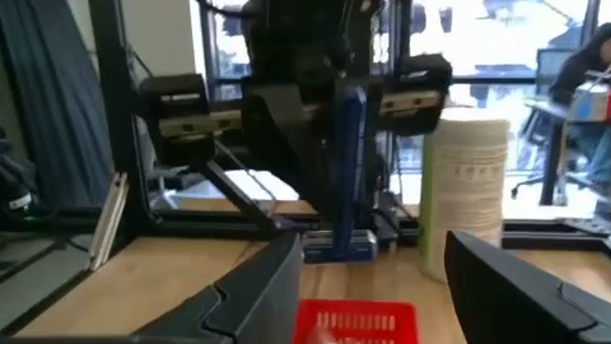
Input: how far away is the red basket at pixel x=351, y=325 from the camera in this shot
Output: The red basket at pixel x=351, y=325 is at a depth of 39.4 cm.
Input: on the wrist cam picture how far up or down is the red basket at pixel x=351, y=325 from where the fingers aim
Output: The up/down move of the end effector in its own frame that lines it up with the red basket at pixel x=351, y=325 is 21.8 cm down.
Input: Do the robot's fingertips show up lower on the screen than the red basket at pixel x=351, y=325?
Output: No.
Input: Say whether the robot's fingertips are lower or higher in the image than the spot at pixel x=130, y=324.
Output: In the image, the robot's fingertips appear higher than the spot at pixel x=130, y=324.
